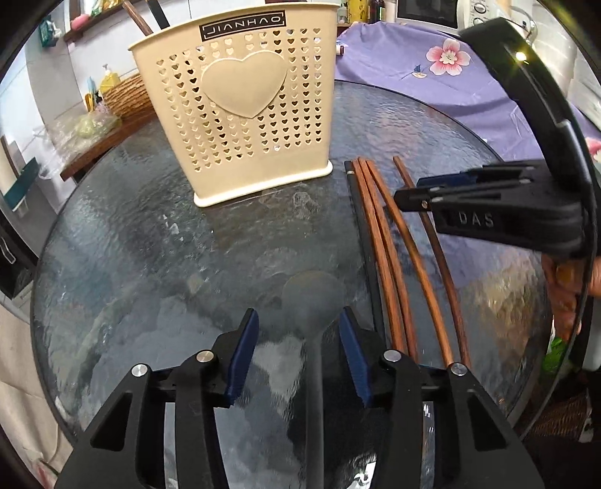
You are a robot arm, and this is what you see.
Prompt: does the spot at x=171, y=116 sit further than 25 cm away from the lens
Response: No.

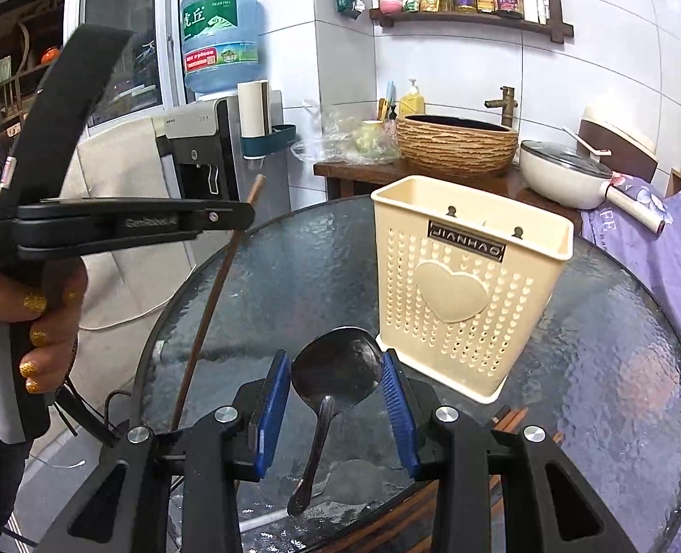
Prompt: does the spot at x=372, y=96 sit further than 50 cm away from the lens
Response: Yes.

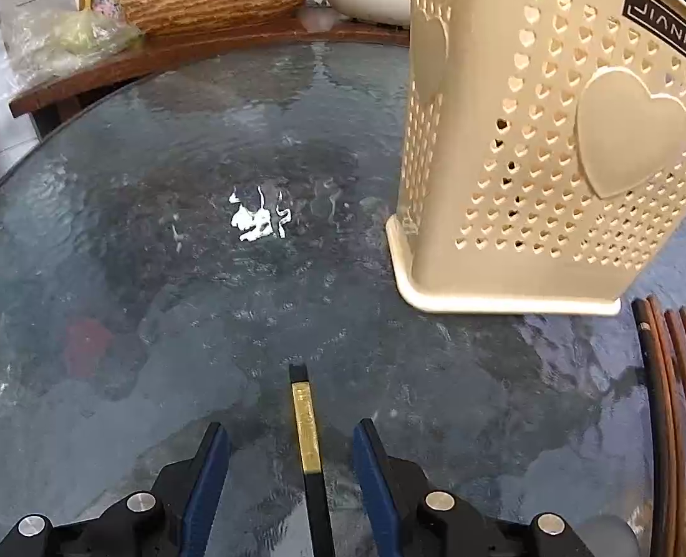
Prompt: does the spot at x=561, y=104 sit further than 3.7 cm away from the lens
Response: Yes.

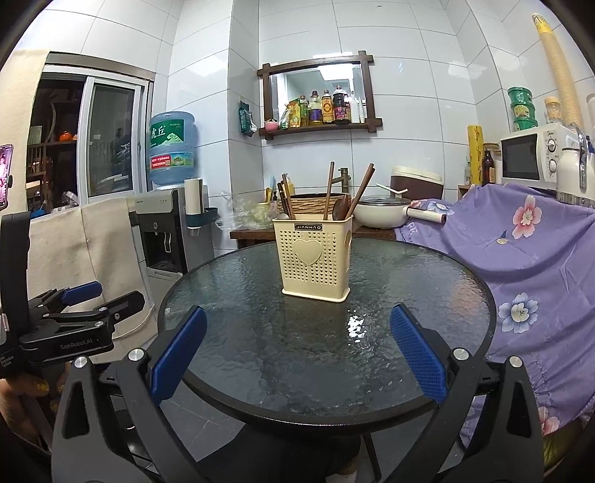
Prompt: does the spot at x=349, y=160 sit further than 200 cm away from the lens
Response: No.

